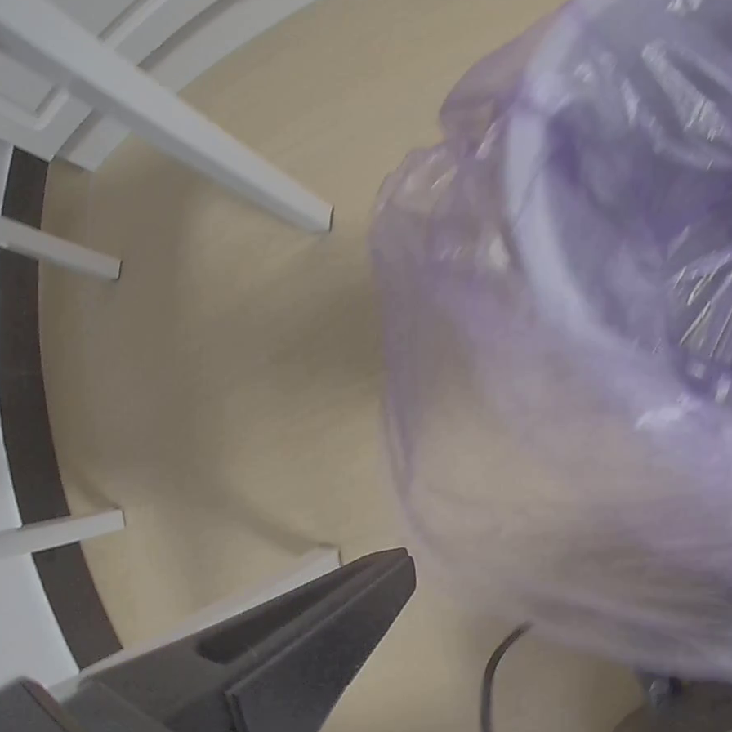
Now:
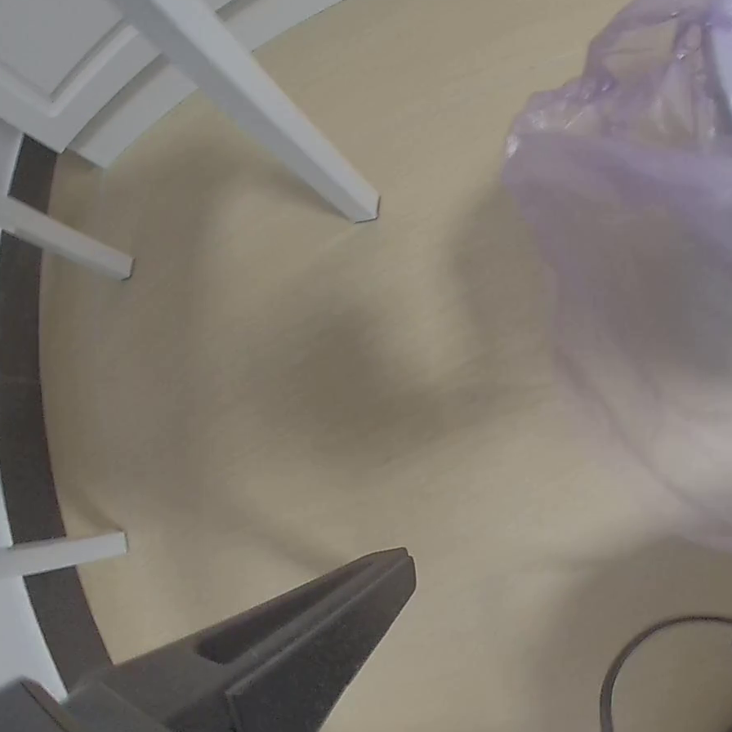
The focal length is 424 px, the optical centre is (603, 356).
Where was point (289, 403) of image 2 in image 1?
[260, 399]
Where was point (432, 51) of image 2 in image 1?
[385, 58]
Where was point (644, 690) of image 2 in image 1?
[568, 663]
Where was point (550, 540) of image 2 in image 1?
[482, 525]
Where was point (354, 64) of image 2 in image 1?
[313, 72]
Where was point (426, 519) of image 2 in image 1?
[377, 503]
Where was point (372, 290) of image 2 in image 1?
[328, 296]
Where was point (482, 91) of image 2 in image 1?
[429, 100]
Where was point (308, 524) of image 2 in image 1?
[279, 505]
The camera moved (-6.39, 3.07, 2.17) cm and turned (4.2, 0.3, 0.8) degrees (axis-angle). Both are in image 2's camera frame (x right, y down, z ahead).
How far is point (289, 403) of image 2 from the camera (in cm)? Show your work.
Match in image 1: (260, 399)
Lens distortion: too large to triangulate
Depth by eye ≈ 32.5 cm
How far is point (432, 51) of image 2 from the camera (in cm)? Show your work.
Match in image 1: (385, 58)
Lens distortion: too large to triangulate
Depth by eye ≈ 38.2 cm
